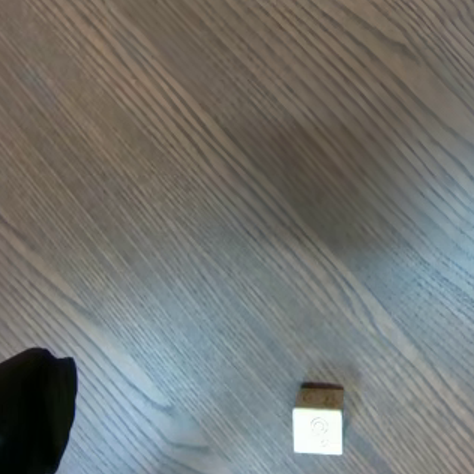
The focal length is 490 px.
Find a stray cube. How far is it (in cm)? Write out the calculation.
Position in the image: (317, 413)
Edge pixels: (293, 420), (342, 420)
Size in pixels = 342 - 293 = 49 px
Physical size ≈ 3.1 cm
Distance = focal length * physical size / size in pixels = 490 * 3.1 / 49 = 31.0 cm
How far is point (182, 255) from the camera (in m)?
0.335
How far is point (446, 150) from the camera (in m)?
0.302
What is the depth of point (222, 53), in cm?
31.8
